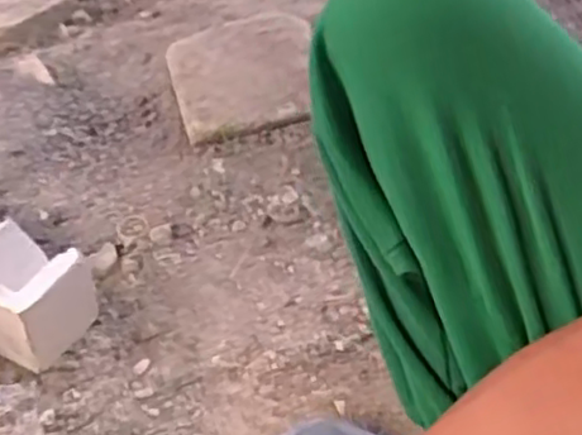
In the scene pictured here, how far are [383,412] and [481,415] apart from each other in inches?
14.43

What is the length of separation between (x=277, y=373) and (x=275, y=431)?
0.067m

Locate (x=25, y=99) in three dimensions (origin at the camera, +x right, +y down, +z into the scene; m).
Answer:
(-0.375, -0.167, 1.139)

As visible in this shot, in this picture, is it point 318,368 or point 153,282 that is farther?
point 153,282

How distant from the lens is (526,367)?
403 mm

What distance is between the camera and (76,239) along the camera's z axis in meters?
0.932

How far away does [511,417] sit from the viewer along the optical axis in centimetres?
39.5

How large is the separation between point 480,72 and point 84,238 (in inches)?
24.11

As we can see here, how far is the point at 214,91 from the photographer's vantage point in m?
1.042

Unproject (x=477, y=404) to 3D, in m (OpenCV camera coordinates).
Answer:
(0.095, 0.095, 0.412)

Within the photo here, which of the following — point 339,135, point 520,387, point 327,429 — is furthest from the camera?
point 327,429

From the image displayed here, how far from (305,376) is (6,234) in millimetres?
346

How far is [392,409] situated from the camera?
2.503 feet

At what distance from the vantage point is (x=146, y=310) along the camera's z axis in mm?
866

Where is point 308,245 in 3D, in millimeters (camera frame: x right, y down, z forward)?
(19, 32, 916)

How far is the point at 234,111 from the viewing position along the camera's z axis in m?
1.020

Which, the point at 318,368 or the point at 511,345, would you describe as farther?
the point at 318,368

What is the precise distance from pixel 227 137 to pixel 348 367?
0.349 meters

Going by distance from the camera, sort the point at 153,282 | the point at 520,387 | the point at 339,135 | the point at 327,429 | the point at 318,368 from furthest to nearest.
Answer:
the point at 153,282
the point at 318,368
the point at 327,429
the point at 339,135
the point at 520,387

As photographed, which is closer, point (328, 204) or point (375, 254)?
point (375, 254)

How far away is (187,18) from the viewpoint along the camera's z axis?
1272mm

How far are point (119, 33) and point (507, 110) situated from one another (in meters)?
0.946

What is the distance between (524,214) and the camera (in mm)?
417
